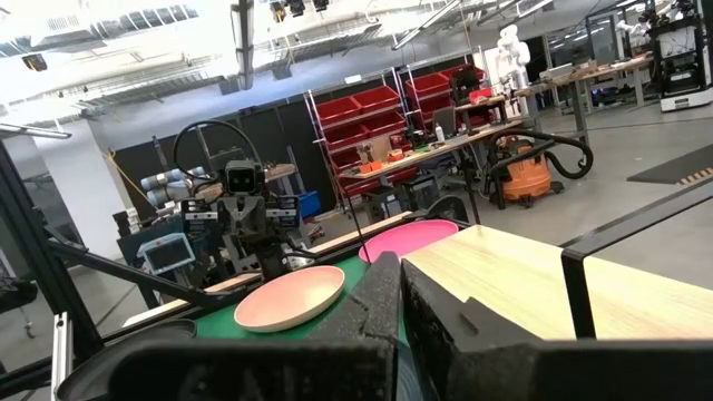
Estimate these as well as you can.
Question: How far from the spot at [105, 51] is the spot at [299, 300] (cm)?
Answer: around 408 centimetres

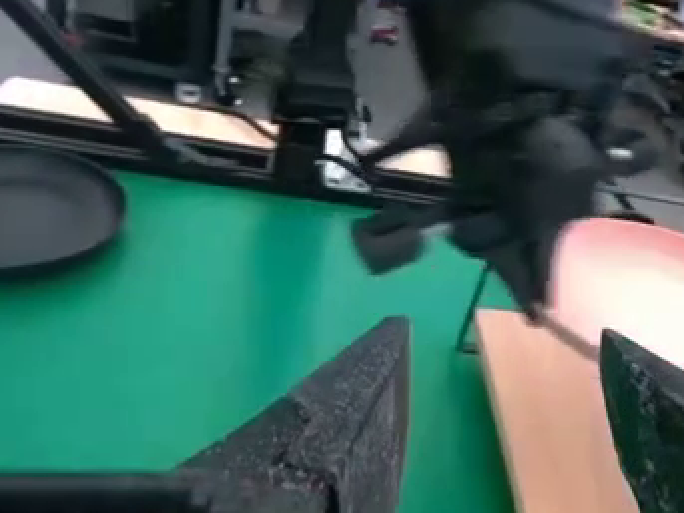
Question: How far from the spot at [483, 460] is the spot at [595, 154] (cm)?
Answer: around 25 centimetres

